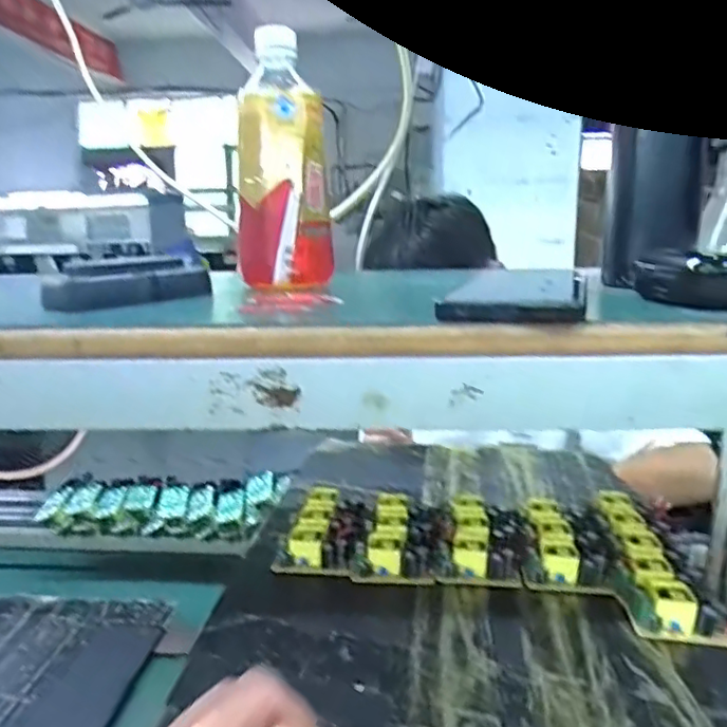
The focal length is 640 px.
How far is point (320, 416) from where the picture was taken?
0.344 meters

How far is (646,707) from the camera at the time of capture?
0.360 m

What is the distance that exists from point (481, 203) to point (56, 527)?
2.015 metres

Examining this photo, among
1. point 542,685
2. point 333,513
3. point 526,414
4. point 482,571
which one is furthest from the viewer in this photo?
point 333,513

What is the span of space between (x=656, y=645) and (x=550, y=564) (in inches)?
3.43

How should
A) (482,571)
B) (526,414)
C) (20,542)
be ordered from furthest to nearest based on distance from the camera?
(20,542) → (482,571) → (526,414)

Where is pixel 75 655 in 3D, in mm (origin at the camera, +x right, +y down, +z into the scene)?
(-329, 334, 728)

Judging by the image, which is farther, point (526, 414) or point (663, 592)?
point (663, 592)

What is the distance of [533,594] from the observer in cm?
46.7

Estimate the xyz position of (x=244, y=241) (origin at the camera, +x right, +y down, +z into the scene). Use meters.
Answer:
(-0.091, -0.094, 0.490)

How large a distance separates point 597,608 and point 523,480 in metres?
0.227

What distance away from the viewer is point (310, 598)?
50.0 centimetres

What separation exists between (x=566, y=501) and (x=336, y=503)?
23.3 cm

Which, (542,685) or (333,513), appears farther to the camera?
(333,513)

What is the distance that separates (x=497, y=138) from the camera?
237.8cm

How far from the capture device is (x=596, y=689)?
1.227 ft

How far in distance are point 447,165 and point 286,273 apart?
2.094 meters

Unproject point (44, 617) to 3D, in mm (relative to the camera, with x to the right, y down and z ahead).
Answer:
(-394, 314, 787)

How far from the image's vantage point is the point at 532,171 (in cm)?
241.2

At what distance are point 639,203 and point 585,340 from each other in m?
0.180

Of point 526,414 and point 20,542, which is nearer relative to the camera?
point 526,414

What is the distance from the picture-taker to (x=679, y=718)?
0.353 metres

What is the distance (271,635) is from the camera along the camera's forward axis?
42.6cm
